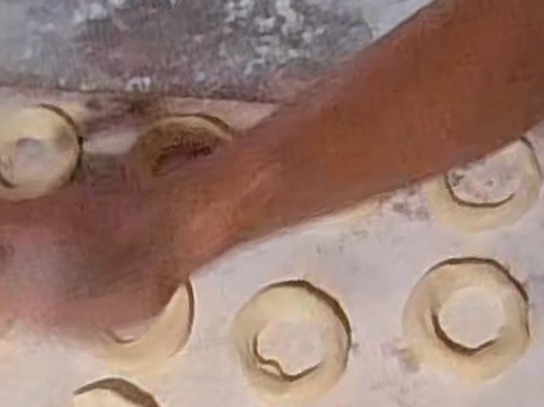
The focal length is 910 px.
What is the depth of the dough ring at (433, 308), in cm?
45.9
